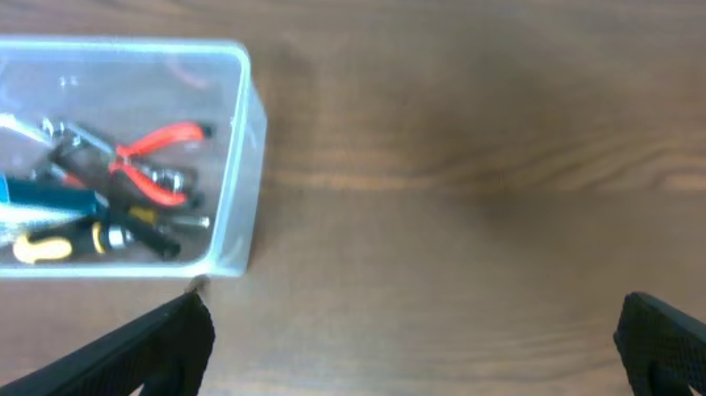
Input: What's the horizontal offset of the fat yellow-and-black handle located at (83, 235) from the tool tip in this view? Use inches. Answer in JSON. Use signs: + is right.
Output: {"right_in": -11.1}
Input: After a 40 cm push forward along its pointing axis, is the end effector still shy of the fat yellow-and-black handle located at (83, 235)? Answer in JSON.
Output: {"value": false}
